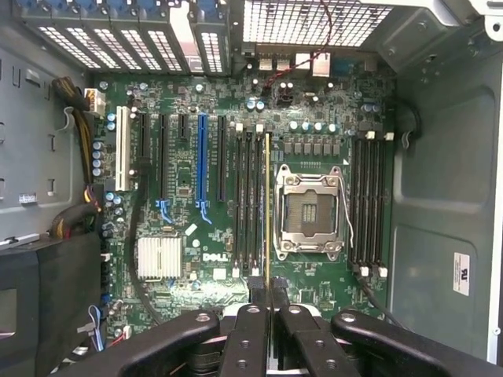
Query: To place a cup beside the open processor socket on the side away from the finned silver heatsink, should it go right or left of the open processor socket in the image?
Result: Right.
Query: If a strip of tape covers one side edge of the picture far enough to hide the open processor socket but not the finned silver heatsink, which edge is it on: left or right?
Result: Right.
